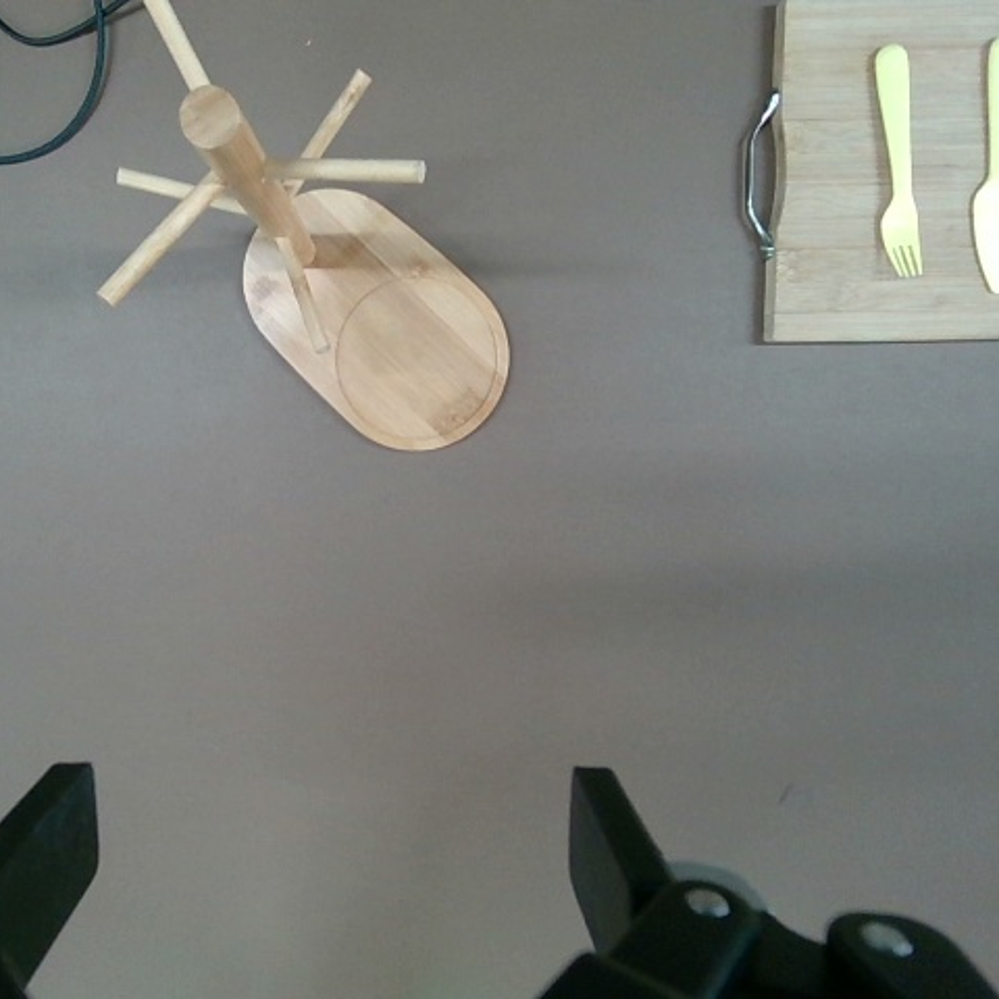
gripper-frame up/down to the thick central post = 20.1 centimetres up
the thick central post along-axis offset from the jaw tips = 16.9 centimetres
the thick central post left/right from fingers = 5.7 centimetres to the left
